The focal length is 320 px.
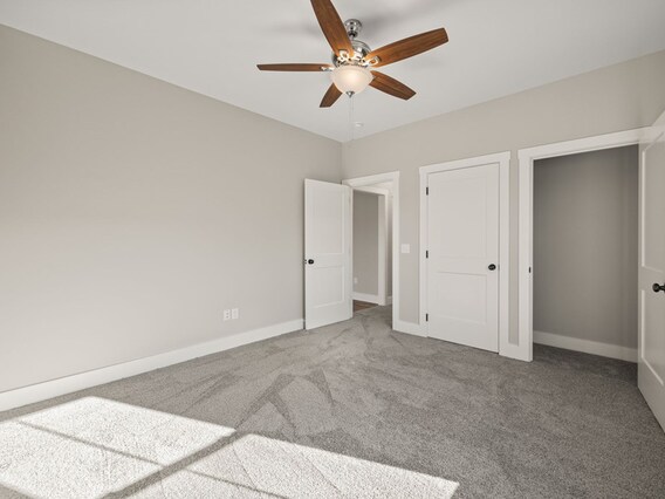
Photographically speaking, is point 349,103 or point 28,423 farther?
point 349,103

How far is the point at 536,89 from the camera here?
319 cm

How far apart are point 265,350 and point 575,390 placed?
288cm

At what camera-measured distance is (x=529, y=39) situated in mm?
2450

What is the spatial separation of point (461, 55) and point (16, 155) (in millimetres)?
3531

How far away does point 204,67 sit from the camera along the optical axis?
291 cm

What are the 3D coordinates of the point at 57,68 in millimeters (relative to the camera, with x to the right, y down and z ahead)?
(-2165, -1428, 2583)

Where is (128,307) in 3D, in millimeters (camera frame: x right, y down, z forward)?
(-1840, 522, 2942)

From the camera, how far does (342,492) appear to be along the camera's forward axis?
5.15ft

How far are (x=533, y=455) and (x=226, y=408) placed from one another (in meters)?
1.99

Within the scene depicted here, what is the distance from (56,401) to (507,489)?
310cm

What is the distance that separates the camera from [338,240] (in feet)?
15.5

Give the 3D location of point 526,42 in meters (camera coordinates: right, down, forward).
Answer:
(1.51, -1.61, 2.49)

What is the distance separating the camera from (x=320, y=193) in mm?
4483

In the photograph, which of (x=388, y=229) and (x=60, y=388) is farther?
(x=388, y=229)

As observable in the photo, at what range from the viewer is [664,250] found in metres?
1.99

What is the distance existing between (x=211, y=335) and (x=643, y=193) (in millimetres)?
4099

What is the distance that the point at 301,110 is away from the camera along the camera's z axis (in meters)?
3.80

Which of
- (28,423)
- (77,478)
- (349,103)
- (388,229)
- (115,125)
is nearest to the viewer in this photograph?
(77,478)

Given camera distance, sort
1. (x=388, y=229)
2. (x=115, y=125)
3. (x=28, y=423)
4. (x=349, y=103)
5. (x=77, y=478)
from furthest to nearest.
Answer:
(x=388, y=229) > (x=349, y=103) > (x=115, y=125) > (x=28, y=423) > (x=77, y=478)

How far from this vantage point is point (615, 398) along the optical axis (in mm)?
2446

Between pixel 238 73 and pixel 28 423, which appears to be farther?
pixel 238 73

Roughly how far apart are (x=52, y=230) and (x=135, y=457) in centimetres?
185
